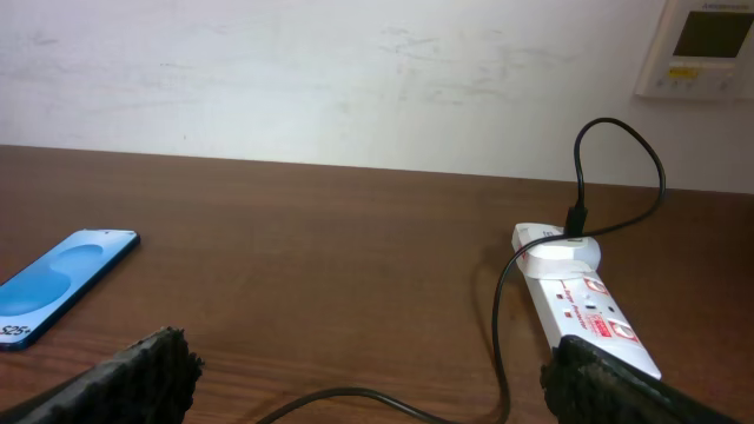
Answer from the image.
the phone side relative to gripper (left/right): Left
remaining stroke from the jaw tips to the phone: 0.205 m
